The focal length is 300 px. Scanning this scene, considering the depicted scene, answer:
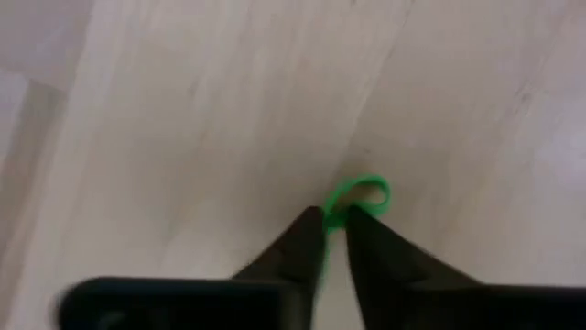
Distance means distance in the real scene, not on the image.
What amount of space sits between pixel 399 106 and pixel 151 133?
0.08 meters

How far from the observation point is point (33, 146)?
9.5cm

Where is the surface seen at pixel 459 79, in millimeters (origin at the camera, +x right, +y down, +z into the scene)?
(52, -28, 93)

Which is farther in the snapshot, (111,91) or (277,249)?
(111,91)

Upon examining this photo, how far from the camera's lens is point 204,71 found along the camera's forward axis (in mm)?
91

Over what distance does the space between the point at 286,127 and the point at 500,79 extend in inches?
2.74

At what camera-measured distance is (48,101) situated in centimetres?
9.2

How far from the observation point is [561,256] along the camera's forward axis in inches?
4.19

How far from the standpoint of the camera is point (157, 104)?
9.3 cm

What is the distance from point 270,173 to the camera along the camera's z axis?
0.322 feet

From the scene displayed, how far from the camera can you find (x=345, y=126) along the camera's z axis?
9.5cm

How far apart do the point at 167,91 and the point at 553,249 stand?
14.4 centimetres

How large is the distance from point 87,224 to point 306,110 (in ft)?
0.28

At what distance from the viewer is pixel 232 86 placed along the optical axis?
0.09 metres

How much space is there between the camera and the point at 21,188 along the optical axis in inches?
3.85

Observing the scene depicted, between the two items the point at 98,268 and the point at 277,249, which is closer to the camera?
the point at 277,249

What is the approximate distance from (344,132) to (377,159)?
0.047ft

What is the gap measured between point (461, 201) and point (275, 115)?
70mm

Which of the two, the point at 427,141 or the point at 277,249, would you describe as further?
the point at 427,141

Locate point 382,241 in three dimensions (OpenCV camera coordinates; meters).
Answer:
(0.022, 0.019, 0.076)

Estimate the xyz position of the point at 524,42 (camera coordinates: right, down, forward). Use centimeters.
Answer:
(7.1, -3.9, 9.1)
